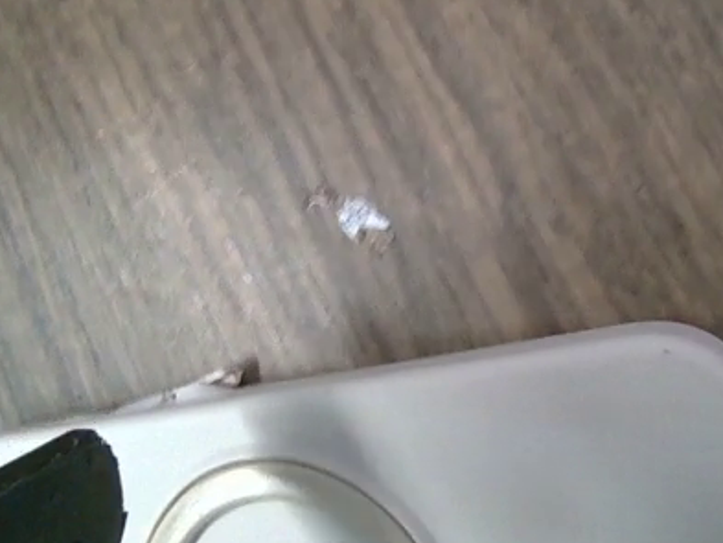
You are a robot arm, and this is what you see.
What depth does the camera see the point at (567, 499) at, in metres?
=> Roughly 0.097 metres
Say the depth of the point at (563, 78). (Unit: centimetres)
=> Roughly 10.3 centimetres
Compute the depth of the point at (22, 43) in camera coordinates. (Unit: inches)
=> Roughly 5.8 inches
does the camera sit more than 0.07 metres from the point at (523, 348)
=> Yes
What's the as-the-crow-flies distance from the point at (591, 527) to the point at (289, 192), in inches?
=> Roughly 2.8 inches
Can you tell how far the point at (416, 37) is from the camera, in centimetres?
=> Roughly 11.2 centimetres
